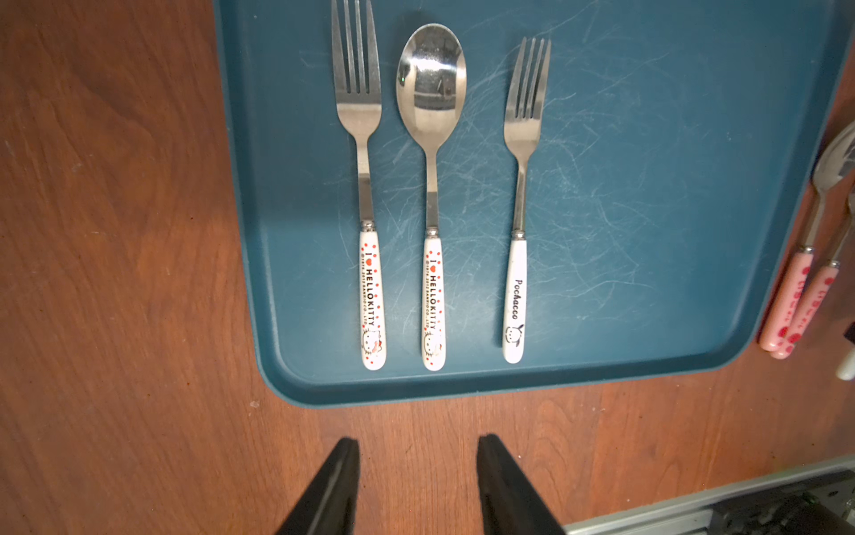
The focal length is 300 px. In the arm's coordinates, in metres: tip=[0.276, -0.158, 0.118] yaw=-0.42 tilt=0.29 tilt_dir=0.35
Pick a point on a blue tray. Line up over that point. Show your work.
Blue tray: at (693, 90)
Going straight down, the gripper lands at: (391, 309)
Gap right in the image ≈ 0.197 m
Gap up in the image ≈ 0.125 m
Image right, in the arm's axes = (cos(yaw), sin(yaw)) = (cos(-0.42), sin(-0.42)) = (0.913, -0.408)
Image up, in the arm's axes = (-sin(yaw), cos(yaw)) = (0.408, 0.913)
Move = gap right × image right + gap up × image up = 0.197 × (0.913, -0.408) + 0.125 × (0.408, 0.913) = (0.231, 0.034) m
Goal = tip + move = (0.276, -0.158) + (0.231, 0.034) = (0.507, -0.124) m
Distance to move = √(0.231² + 0.034²) = 0.233 m
Lined up already (within 0.02 m)? 0.233 ≥ 0.02, so no
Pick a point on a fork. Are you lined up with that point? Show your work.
Fork: at (357, 90)
Going straight down, the gripper lands at: (391, 309)
Gap right in the image ≈ -0.014 m
Gap up in the image ≈ 0.117 m
Image right, in the arm's axes = (cos(yaw), sin(yaw)) = (cos(-0.42), sin(-0.42)) = (0.913, -0.408)
Image up, in the arm's axes = (-sin(yaw), cos(yaw)) = (0.408, 0.913)
Move = gap right × image right + gap up × image up = -0.014 × (0.913, -0.408) + 0.117 × (0.408, 0.913) = (0.035, 0.113) m
Goal = tip + move = (0.276, -0.158) + (0.035, 0.113) = (0.311, -0.045) m
Distance to move = √(0.035² + 0.113²) = 0.118 m
Lined up (within 0.02 m)? 0.118 ≥ 0.02, so no
